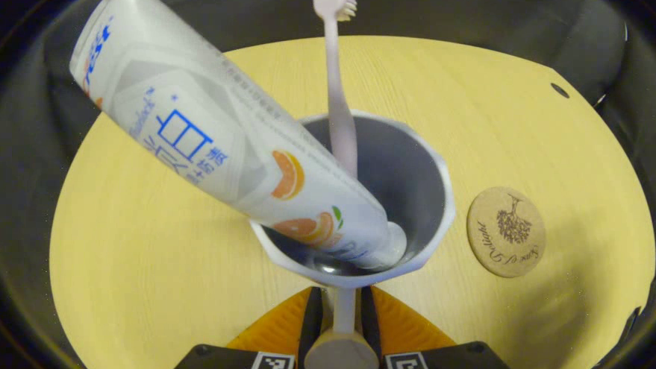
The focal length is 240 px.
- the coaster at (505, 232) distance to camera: 17.8 cm.
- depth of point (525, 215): 18.6 cm.
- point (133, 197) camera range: 22.3 cm.
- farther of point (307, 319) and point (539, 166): Point (539, 166).
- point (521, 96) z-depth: 29.6 cm.
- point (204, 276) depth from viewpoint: 17.6 cm.
